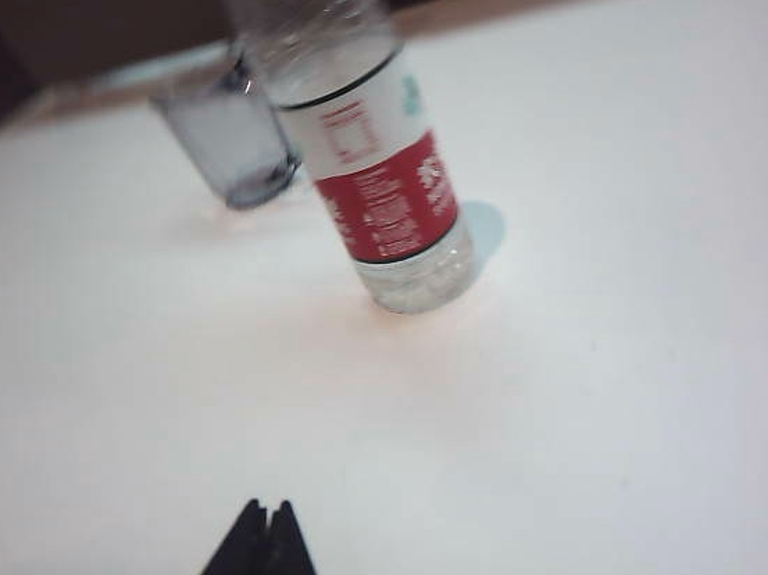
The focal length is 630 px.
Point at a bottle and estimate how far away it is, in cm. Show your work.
Location: (379, 172)
Edges: (296, 144), (417, 87)
Apparent size = sqrt((417 - 296)**2 + (144 - 87)**2) = 134 px
Physical size ~ 5.6 cm
Depth = focal length * physical size / apparent size = 630 * 5.6 / 134 = 26.3 cm
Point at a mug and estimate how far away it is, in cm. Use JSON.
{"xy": [227, 138], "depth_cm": 46.9}
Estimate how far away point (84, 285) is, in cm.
55.4
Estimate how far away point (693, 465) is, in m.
0.218
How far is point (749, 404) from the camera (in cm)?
22.5
